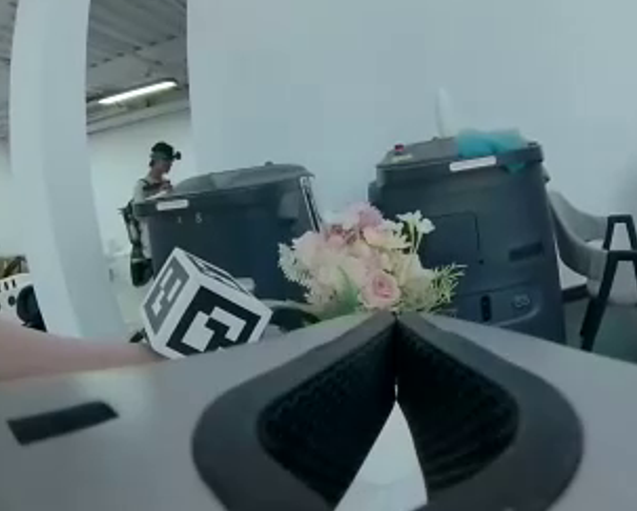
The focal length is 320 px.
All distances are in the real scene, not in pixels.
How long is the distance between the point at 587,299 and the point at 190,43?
9.503 feet

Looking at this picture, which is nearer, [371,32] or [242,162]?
[371,32]

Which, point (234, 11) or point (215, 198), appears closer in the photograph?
point (215, 198)

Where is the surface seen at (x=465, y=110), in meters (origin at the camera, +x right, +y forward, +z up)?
(0.745, 1.384, 0.721)

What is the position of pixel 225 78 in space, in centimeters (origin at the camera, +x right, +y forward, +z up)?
(-56.0, 160.5, 94.0)

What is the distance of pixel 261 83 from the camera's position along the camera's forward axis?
1.563m

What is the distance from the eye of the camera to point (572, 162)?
1347 millimetres

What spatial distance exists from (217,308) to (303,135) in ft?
4.924

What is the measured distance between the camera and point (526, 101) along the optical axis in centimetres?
129.8

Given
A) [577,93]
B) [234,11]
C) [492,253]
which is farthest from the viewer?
[234,11]

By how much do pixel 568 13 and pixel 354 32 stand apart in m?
1.279

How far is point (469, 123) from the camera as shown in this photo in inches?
55.13

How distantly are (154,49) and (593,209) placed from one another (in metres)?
4.136

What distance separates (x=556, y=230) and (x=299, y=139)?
1285 millimetres

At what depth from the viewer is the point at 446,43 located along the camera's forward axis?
1287mm

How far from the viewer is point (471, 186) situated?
2.612 ft

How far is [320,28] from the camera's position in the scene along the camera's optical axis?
4.595ft

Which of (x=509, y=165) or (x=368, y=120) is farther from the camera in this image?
(x=368, y=120)

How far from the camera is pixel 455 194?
82.1cm

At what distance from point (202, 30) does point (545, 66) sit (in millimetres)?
2006

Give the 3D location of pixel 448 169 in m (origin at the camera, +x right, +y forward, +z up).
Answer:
(0.340, 0.765, 0.216)

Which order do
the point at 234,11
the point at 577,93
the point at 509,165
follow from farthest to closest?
the point at 234,11, the point at 577,93, the point at 509,165

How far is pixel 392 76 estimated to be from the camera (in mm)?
1407
